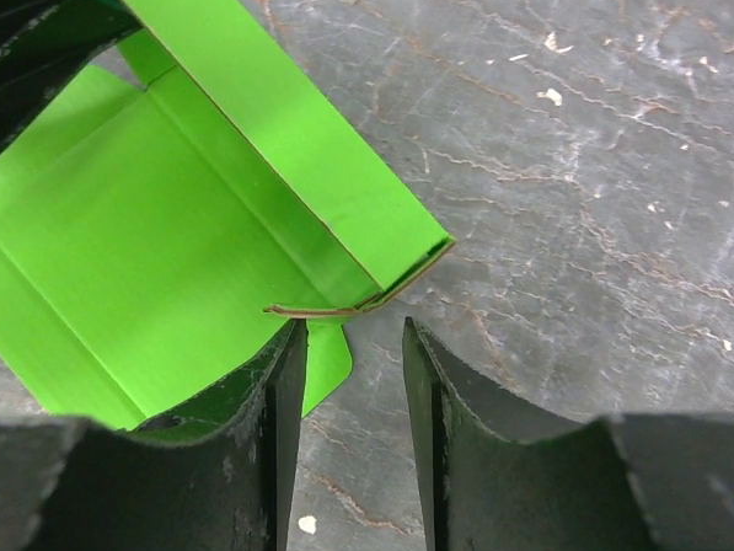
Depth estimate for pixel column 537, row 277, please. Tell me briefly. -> Close to 0.200 m.
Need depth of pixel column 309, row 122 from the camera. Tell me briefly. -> About 0.118 m.
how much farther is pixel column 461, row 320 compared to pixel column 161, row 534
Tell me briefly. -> It's 0.145 m deeper.
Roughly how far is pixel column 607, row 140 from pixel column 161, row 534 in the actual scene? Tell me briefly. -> About 0.220 m.
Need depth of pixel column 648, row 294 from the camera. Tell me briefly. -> About 0.204 m.
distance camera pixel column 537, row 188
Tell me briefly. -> Close to 0.203 m.
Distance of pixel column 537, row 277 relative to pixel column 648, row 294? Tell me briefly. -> It's about 0.049 m.
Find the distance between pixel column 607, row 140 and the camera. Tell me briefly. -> About 0.209 m.
